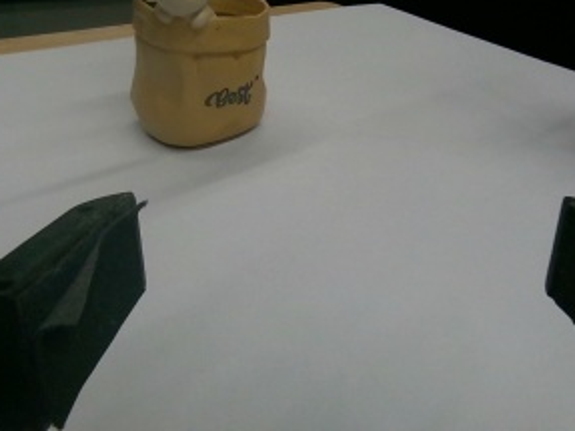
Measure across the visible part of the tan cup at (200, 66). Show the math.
True size ≈ 7.3 cm
Edge pixels: (136, 63), (262, 69)
Size in pixels = √((262 − 136)² + (69 − 63)²) = 126 px
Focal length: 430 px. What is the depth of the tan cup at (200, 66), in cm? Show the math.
Depth = focal length × true size / size in pixels = 430 × 7.3 / 126 = 24.9 cm
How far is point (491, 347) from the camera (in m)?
0.175
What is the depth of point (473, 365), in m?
0.167
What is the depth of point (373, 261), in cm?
20.7
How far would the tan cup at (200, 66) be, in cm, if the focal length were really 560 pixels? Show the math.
Depth = focal length × true size / size in pixels = 560 × 7.3 / 126 = 32.4 cm
